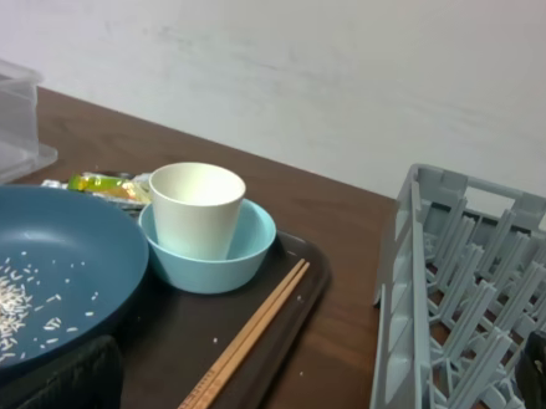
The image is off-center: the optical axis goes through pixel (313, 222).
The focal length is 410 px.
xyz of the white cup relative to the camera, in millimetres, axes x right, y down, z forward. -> (-101, -29, 349)
